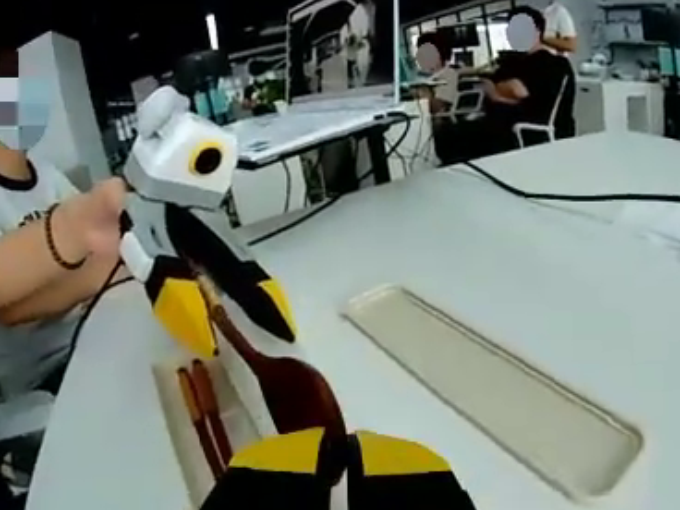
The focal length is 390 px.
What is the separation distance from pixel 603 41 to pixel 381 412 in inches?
213.18

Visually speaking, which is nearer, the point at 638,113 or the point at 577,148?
the point at 577,148

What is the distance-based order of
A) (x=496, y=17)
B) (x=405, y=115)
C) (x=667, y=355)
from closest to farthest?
(x=667, y=355), (x=405, y=115), (x=496, y=17)

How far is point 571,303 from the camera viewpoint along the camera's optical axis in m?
0.257

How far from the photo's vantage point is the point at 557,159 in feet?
1.977

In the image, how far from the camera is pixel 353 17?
22.40 inches

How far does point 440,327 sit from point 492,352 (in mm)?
45

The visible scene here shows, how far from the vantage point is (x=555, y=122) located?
2007 millimetres

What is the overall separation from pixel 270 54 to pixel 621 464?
5.016 meters

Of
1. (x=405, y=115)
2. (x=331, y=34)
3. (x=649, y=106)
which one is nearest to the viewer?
(x=405, y=115)

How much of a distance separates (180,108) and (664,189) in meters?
0.598

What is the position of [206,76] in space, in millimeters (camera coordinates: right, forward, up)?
(-1431, 3676, 1905)

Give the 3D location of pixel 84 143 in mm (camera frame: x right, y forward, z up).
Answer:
(-3038, 3764, 1329)

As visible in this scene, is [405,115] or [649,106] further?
[649,106]

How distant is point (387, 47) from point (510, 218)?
0.319 meters

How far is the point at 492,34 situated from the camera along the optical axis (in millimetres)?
4017

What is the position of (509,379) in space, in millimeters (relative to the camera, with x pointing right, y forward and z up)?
(101, 209, -75)

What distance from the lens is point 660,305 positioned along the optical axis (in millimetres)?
222

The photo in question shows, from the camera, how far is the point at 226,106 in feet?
12.526

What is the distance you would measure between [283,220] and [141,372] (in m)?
0.327

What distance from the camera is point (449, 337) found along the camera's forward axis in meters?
0.259

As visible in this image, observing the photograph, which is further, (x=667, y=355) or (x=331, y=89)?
(x=331, y=89)

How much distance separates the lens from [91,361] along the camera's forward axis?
1.020ft
